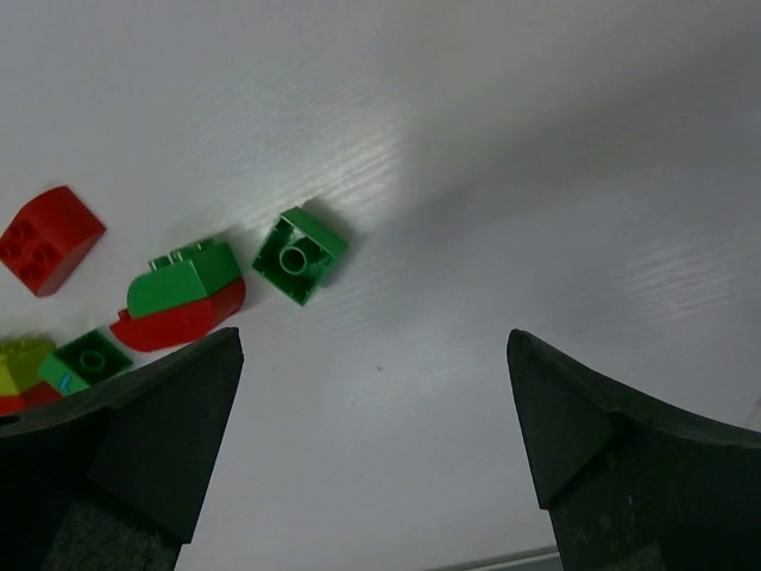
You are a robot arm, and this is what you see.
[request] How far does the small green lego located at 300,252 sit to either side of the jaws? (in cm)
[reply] It's 4 cm to the left.
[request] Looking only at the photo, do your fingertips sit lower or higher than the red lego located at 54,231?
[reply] In the photo, the fingertips appear lower than the red lego located at 54,231.
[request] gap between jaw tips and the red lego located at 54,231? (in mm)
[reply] My estimate: 195 mm.
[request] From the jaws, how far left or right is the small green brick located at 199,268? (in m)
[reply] For the small green brick located at 199,268: 0.08 m to the left.
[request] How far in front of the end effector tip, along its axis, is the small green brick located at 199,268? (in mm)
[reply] About 60 mm, forward only.
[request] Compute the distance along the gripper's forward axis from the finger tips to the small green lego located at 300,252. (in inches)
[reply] Looks like 3 in.
